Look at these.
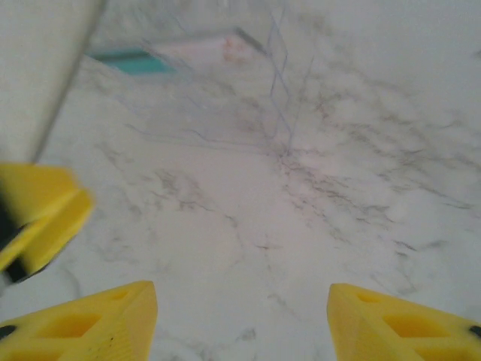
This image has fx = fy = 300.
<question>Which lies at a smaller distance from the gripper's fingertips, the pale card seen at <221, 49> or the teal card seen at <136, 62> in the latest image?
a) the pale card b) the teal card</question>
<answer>a</answer>
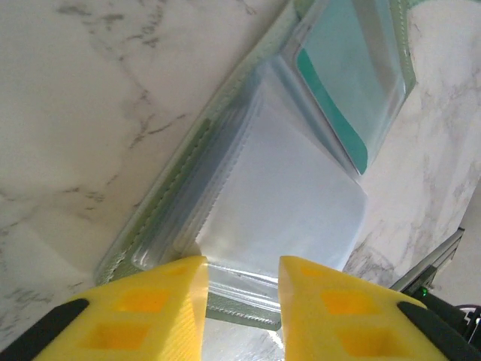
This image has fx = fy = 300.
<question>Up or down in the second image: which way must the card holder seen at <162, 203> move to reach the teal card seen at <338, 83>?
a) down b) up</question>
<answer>b</answer>
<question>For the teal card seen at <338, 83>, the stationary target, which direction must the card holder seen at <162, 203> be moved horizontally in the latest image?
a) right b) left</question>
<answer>a</answer>
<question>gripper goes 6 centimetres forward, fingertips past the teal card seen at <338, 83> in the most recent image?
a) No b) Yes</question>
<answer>b</answer>
